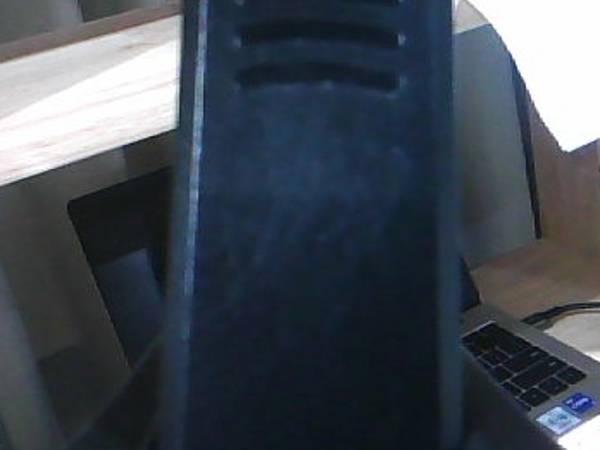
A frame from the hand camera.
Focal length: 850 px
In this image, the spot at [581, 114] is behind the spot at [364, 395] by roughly 11.8in.
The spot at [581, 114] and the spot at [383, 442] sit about 13.1in from each other.
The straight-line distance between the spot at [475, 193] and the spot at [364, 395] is 32.2in.
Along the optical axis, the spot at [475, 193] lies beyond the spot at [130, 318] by 9.9in.
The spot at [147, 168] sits 28.2in from the camera.
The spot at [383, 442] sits 3.5in from the camera.
